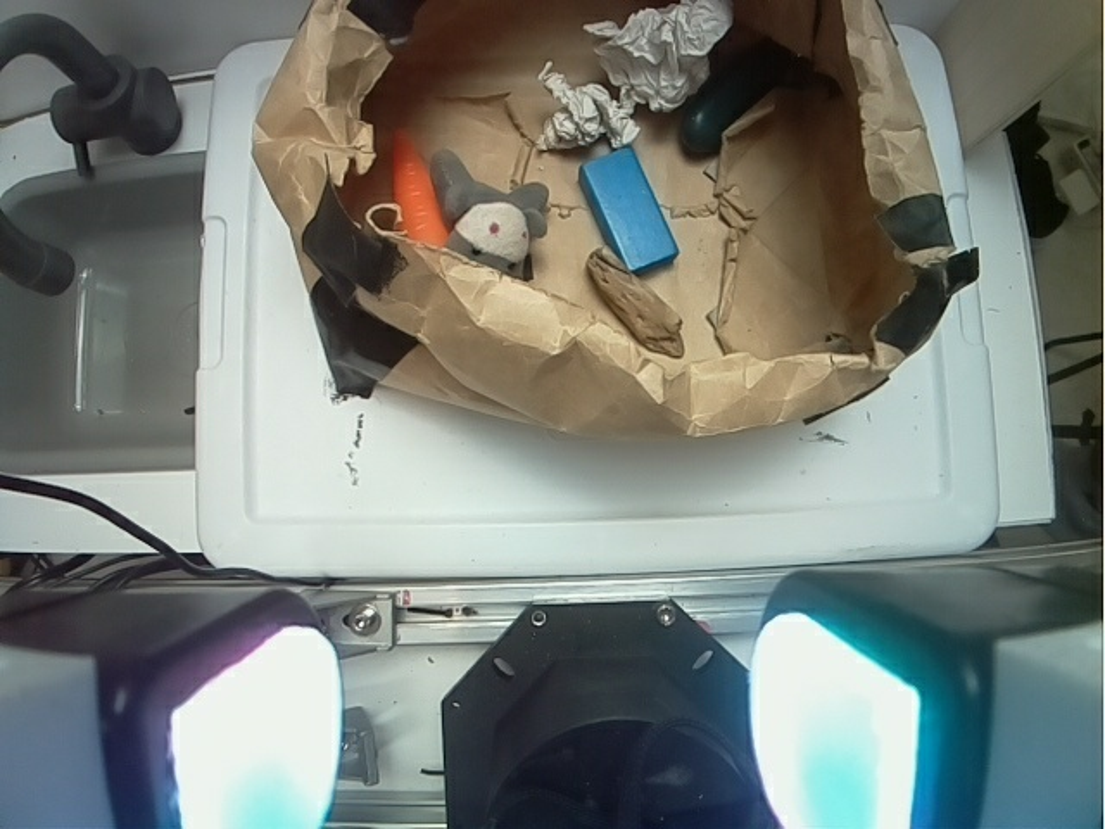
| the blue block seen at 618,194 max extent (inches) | 2.4 |
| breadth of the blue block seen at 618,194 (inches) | 1.2 |
